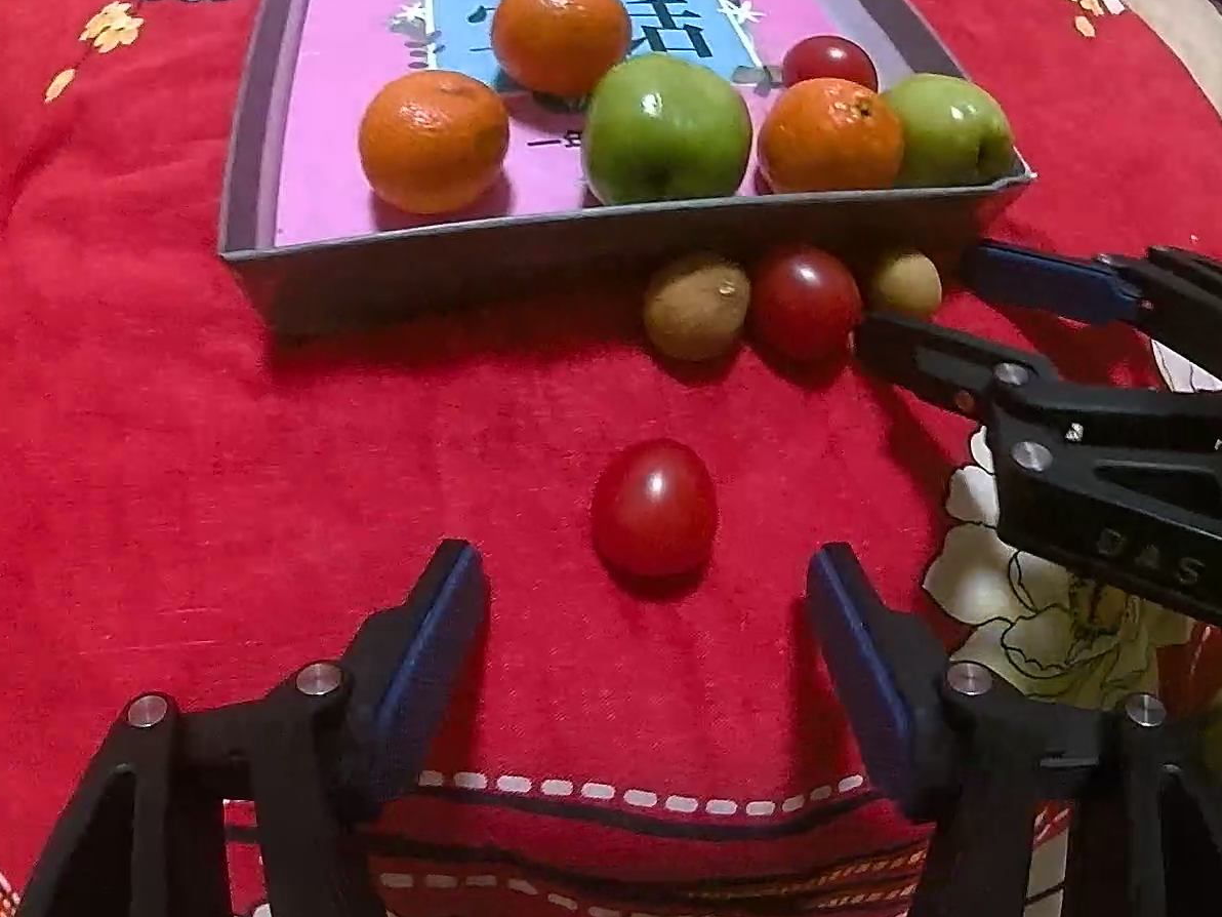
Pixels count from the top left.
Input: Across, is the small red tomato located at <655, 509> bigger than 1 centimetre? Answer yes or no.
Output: Yes
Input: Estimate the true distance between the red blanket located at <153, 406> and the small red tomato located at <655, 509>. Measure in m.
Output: 0.129 metres
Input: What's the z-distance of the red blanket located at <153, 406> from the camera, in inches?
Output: 4.9 inches
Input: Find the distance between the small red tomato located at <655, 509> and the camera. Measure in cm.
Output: 12.8 centimetres
